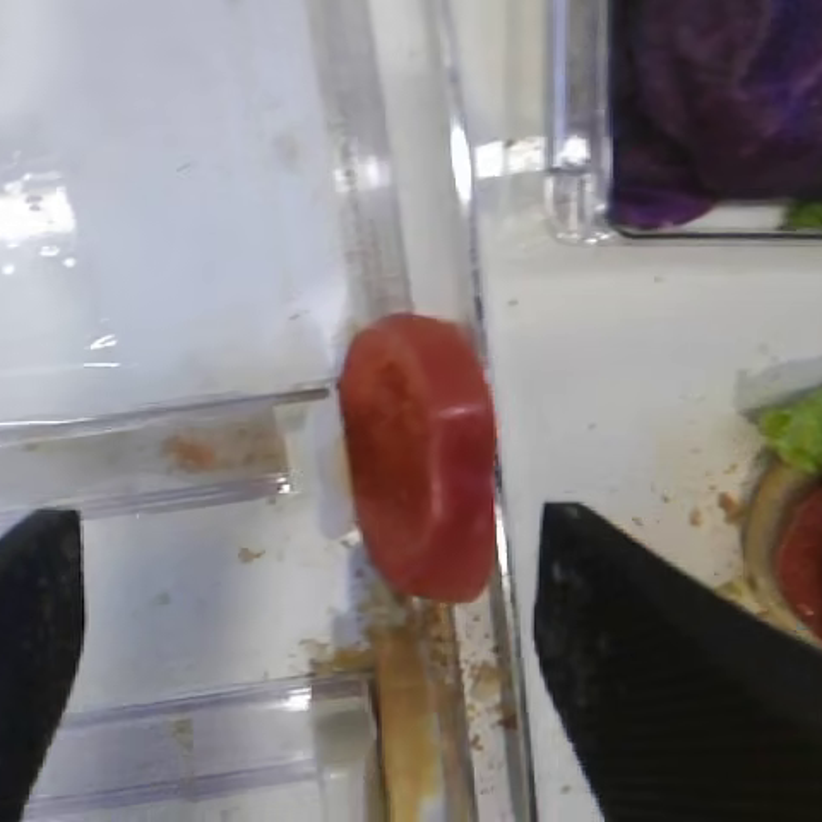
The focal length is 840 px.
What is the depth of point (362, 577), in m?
0.289
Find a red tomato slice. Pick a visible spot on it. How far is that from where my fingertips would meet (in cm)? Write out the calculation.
Where the fingertips would meet: pixel (311, 565), depth ≈ 12.1 cm
Red tomato slice: pixel (418, 452), depth ≈ 23.0 cm
Forward = object depth - fingertip depth = 23.0 - 12.1 = 10.9 cm
Right of the fingertips ≈ 3.0 cm
Down from the fingertips ≈ -0.6 cm
Distance = sqrt(forward^2 + right^2 + down^2) = sqrt(10.9^2 + 3.0^2 + (-0.6)^2) = 11.3 cm
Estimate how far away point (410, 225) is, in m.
0.278
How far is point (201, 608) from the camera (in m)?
0.288
